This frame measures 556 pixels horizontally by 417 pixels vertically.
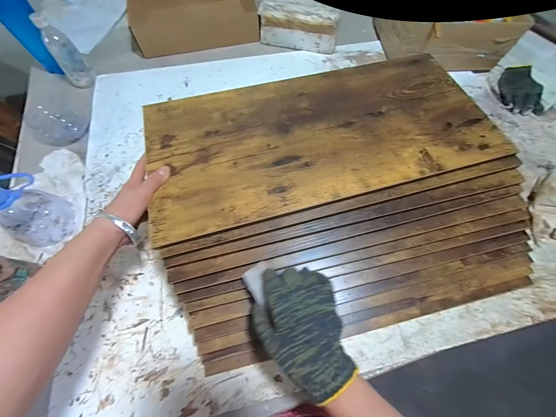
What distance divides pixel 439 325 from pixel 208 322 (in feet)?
1.28

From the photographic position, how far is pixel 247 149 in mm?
384

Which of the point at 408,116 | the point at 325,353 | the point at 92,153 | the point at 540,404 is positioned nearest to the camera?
the point at 325,353

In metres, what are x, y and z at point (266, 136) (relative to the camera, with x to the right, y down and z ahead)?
(-0.019, -0.121, 0.396)

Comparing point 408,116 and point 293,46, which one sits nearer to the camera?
point 408,116

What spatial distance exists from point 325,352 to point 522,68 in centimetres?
100.7

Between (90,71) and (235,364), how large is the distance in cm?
81.4

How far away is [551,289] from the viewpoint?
0.43 m

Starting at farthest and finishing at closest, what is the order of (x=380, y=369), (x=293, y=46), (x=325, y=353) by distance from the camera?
(x=293, y=46) > (x=380, y=369) > (x=325, y=353)

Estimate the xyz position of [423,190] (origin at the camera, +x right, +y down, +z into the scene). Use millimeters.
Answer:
(232, -29, 376)

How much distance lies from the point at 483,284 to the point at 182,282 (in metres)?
0.51

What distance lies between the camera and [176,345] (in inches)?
15.43

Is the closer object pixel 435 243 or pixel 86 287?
pixel 86 287

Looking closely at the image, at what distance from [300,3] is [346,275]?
74.5 centimetres

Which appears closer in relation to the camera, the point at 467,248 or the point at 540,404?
the point at 467,248

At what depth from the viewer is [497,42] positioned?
2.095ft

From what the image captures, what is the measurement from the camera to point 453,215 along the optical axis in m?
0.39

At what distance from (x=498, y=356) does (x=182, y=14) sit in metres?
1.85

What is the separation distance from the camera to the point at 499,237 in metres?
0.41

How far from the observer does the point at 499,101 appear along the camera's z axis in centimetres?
67.3

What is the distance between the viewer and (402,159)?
378mm

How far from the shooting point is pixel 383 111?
425 mm

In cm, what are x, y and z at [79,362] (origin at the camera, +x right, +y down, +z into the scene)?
(-32.3, 25.0, 38.2)
